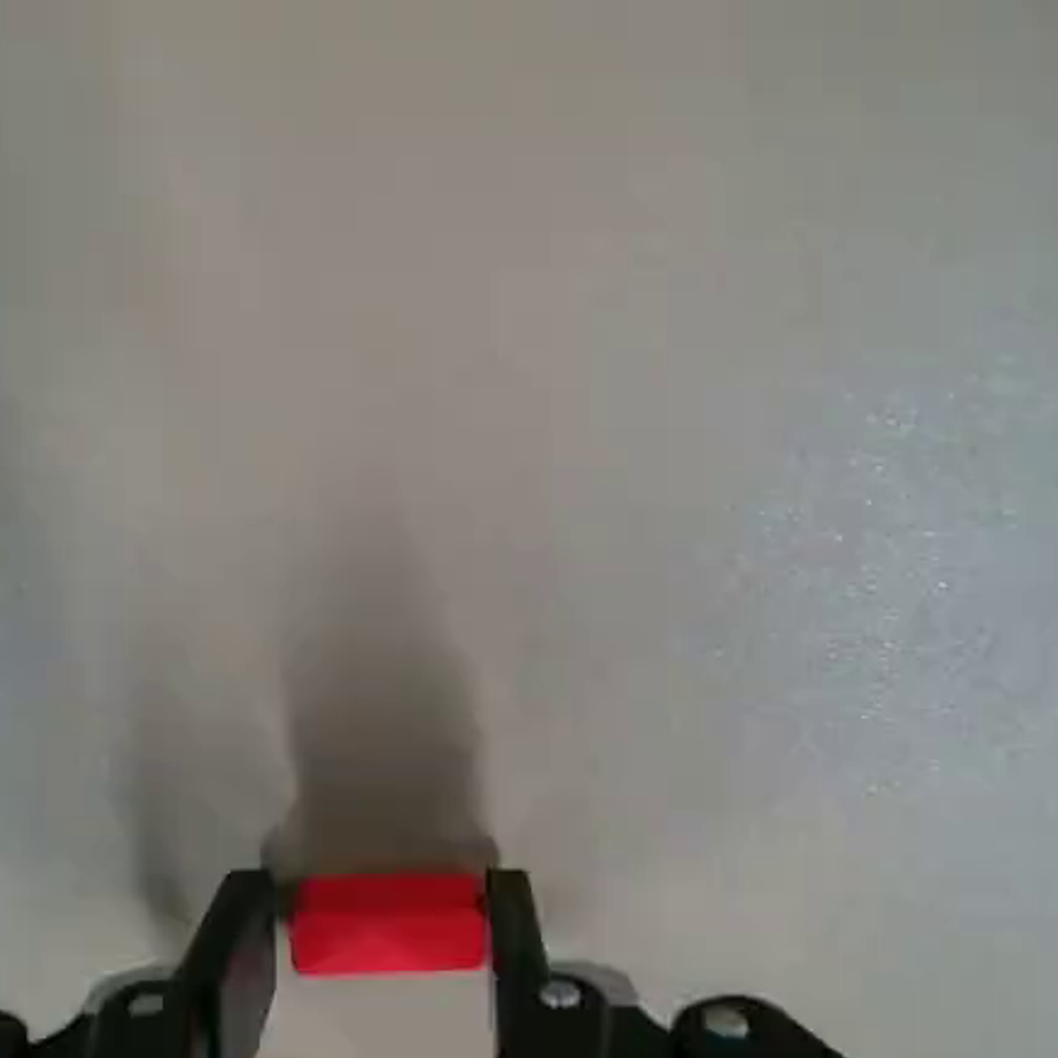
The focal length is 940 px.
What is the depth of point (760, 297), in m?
0.142
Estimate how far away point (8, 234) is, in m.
0.138
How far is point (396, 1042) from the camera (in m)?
0.168
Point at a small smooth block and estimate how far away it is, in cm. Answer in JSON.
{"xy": [387, 925], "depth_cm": 15.1}
